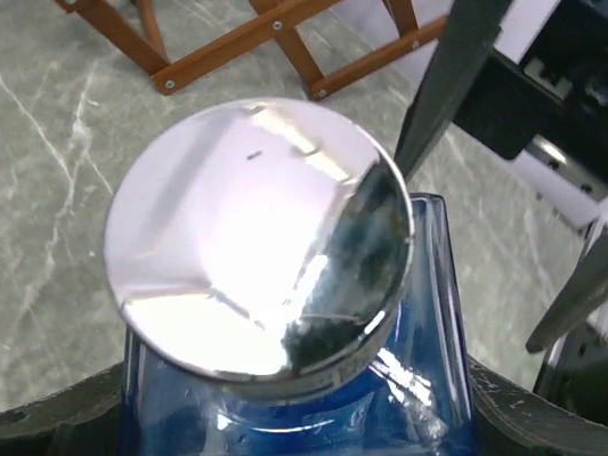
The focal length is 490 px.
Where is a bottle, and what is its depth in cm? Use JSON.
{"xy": [281, 262], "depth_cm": 5.9}
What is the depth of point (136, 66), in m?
0.431
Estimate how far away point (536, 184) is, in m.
0.629
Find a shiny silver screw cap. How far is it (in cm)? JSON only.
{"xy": [260, 221], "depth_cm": 6.1}
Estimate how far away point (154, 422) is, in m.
0.081
